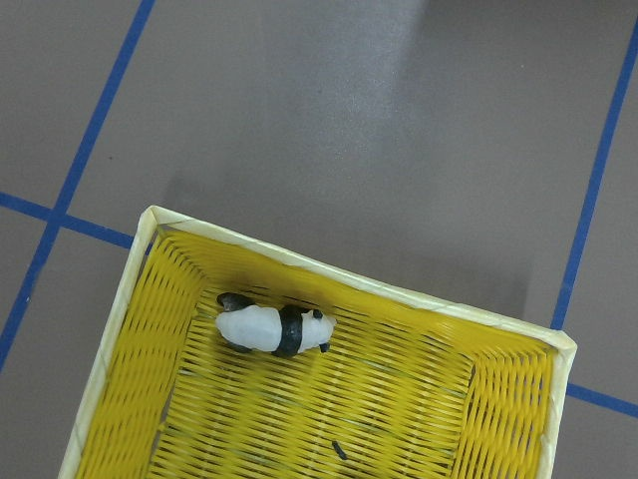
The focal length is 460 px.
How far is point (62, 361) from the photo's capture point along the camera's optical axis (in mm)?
340

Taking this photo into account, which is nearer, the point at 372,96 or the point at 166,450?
the point at 166,450

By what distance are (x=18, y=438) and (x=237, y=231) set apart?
8.61 inches

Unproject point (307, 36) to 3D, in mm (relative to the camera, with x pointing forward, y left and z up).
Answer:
(381, 10, 167)

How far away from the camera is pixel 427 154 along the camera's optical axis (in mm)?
380

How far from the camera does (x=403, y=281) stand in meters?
0.368

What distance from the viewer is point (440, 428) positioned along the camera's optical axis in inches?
13.67

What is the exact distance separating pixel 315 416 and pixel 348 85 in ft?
0.863

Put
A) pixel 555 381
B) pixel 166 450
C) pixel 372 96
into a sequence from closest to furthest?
pixel 555 381
pixel 166 450
pixel 372 96

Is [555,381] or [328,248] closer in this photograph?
[555,381]

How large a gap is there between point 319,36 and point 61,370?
0.330m

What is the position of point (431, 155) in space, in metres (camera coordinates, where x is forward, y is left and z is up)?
(0.380, -0.092, 0.068)

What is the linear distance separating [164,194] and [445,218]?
0.225 metres

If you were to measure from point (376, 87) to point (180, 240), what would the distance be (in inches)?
8.00

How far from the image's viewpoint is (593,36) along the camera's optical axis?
0.403 meters

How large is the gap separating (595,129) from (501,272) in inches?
5.99

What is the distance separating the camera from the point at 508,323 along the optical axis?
0.293m

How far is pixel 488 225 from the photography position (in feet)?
1.242

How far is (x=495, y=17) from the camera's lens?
39.7 centimetres

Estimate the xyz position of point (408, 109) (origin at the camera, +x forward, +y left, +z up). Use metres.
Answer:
(0.382, -0.074, 0.107)

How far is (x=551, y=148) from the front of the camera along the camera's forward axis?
390 mm

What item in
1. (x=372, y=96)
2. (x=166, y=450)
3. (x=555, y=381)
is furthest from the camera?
(x=372, y=96)

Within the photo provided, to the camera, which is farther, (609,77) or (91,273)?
(609,77)
